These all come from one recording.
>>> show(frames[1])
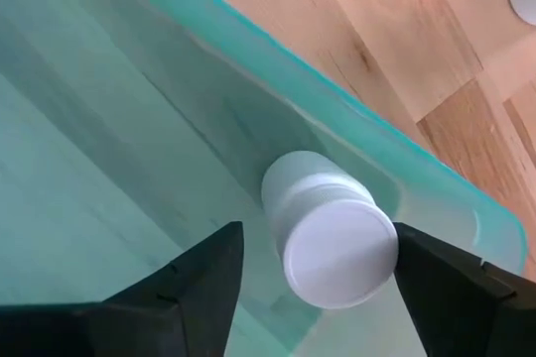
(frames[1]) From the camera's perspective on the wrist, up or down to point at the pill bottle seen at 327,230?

Up, in the image.

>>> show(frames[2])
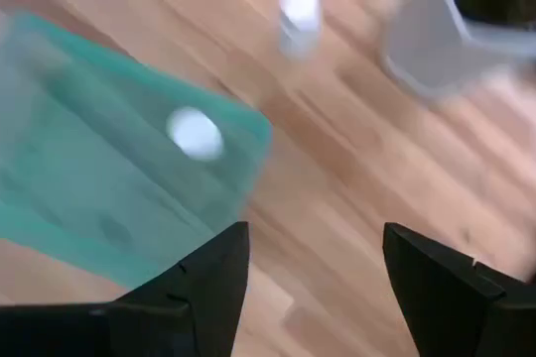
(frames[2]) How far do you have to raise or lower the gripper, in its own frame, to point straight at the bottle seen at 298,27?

Jog 85 mm up.

